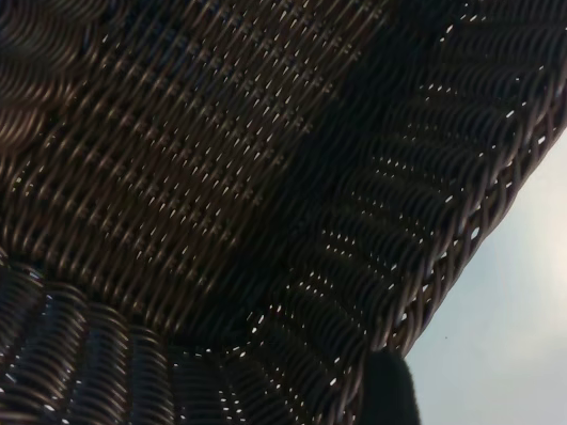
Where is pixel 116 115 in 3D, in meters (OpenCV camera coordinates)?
(-0.085, -0.049, 0.283)

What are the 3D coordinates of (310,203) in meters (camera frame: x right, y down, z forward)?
(0.015, -0.005, 0.311)

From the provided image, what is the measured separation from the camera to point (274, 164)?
1.033ft

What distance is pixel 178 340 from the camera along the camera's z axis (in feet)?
1.024

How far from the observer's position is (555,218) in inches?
16.76

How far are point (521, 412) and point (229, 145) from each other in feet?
1.163

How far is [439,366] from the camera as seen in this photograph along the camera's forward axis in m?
0.436

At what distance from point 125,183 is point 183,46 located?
7.7 cm

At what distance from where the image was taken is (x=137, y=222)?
0.987 ft

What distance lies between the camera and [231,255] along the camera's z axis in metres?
0.319

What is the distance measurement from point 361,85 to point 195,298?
0.503 ft

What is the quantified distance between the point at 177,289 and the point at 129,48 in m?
0.132

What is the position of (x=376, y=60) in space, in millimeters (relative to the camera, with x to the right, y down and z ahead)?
(53, -86, 311)

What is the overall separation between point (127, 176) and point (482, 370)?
323 mm

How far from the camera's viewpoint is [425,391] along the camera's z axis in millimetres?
440

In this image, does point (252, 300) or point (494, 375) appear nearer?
point (252, 300)

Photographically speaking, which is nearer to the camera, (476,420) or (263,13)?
(263,13)

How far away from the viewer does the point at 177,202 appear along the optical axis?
305mm

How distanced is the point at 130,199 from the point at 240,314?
0.292ft

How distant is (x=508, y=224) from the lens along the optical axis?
16.44 inches

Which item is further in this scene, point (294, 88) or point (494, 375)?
point (494, 375)
